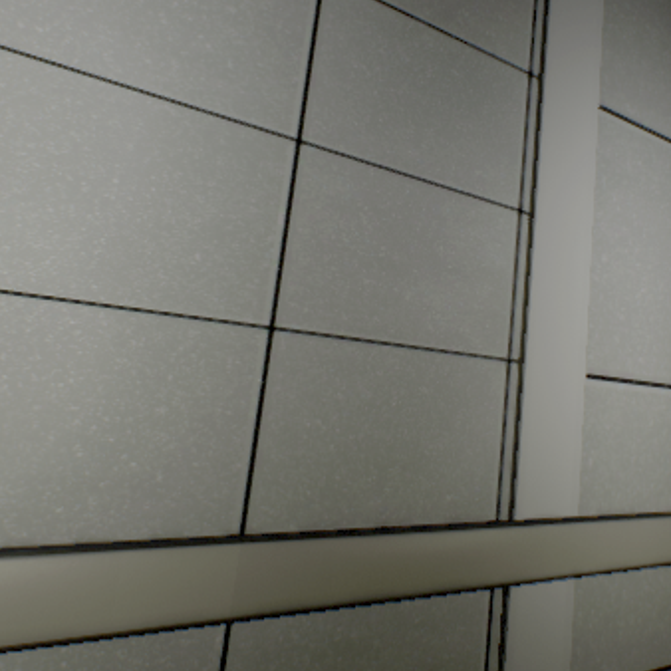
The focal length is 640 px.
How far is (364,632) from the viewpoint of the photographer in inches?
69.2

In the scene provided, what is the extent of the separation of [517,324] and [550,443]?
1.30ft

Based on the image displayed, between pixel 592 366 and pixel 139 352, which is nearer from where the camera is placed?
pixel 139 352

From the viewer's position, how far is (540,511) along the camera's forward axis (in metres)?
2.04

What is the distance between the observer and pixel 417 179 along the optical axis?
180 centimetres

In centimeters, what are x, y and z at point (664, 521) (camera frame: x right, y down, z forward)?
(120, 66, 233)

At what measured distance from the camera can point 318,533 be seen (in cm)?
163

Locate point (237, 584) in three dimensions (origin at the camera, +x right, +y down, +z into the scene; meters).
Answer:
(-0.21, 0.54, 1.53)

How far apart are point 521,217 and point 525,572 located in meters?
1.09

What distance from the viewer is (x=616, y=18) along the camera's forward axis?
227cm

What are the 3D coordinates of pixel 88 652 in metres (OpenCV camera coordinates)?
(-0.49, 0.62, 1.43)

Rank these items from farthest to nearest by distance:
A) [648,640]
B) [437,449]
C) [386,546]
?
[648,640], [437,449], [386,546]

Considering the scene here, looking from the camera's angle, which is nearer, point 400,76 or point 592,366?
point 400,76

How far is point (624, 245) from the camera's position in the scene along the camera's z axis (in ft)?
7.52

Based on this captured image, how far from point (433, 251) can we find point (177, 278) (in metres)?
0.75

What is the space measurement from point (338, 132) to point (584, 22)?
1.18 metres

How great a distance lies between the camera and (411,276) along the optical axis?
180cm

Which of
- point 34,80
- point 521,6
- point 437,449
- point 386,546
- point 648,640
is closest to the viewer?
point 34,80

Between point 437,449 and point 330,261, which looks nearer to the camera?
point 330,261

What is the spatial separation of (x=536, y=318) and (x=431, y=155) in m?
0.63

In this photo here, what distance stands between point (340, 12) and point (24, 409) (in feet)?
4.08

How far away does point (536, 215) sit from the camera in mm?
2017

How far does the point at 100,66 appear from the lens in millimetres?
1373
